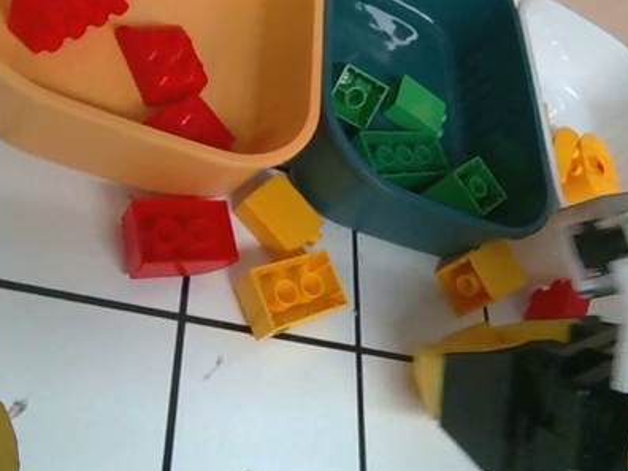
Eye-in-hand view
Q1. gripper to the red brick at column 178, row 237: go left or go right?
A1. left

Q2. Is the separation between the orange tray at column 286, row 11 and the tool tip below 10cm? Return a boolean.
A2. false

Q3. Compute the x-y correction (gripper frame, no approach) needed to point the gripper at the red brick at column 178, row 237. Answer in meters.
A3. left 0.065m, then down 0.069m

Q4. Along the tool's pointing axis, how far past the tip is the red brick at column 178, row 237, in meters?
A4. 0.182m

